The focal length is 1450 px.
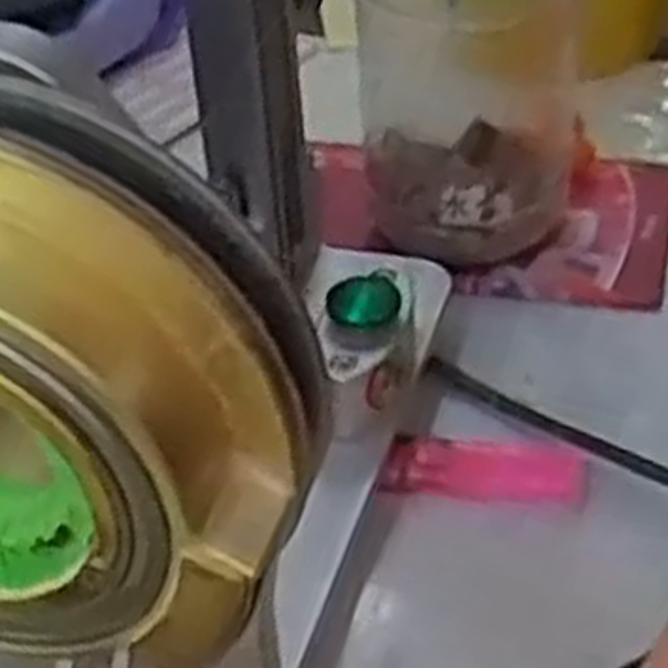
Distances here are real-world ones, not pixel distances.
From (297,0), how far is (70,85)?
182 millimetres

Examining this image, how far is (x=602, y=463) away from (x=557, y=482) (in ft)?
0.049

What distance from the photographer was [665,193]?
1.870 ft

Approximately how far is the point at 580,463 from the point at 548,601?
53 mm

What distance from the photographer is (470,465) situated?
0.454 metres

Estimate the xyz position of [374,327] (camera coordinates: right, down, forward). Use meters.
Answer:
(0.012, -0.002, 0.444)

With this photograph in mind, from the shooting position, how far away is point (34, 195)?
23.8 cm

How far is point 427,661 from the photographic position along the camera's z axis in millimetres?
402

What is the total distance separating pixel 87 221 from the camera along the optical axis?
23.8cm

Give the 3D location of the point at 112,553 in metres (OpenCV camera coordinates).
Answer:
(-0.040, 0.039, 0.259)

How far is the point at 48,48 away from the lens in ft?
0.835

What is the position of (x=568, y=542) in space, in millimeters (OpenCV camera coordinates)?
(71, 63, 437)

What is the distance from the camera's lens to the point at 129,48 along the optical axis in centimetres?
65.8

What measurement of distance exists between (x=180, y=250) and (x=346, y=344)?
0.202 meters

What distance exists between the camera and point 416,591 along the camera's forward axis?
0.420 meters

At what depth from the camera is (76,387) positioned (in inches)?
9.21

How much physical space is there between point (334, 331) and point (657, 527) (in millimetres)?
113
